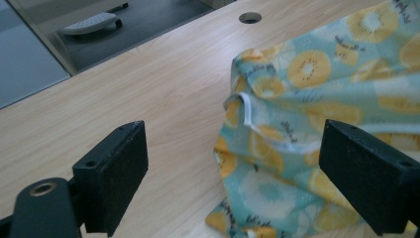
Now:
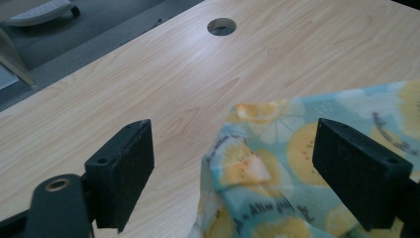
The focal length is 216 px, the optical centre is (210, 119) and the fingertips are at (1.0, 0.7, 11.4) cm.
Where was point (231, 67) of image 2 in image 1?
[256, 44]
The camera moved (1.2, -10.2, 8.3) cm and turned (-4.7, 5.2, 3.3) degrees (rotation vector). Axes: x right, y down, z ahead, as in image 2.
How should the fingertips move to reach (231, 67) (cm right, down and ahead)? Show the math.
In image 1: (256, 44)
Lens distortion: small
Corrected for the turn = (256, 44) rotated by (4.7, -5.2, -3.3) degrees = (232, 23)
Shift in y = 23 - 67 = -44 px
Pixels from centre = 23 - 119 = -96 px
Depth = (focal length × move down - pixels from centre × move ahead) / shift = (216 × (-10.2) - (-96) × 8.3) / (-44) = (-2203.2 - (-796.8)) / (-44) = -1406.4 / (-44) = 32.0 cm
Right of the camera = (x - centre x) × depth / focal length = (231 - 210) × 32.0 / 216 = 3.1 cm
Down from the camera = (y - centre y) × depth / focal length = (67 - 119) × 32.0 / 216 = -7.7 cm
Offset = (right, down, depth) - fingertips = (3.1, -7.7, 32.0) - (1.0, 0.7, 11.4) = (2.1, -8.4, 20.6) cm
Between the fingers? no
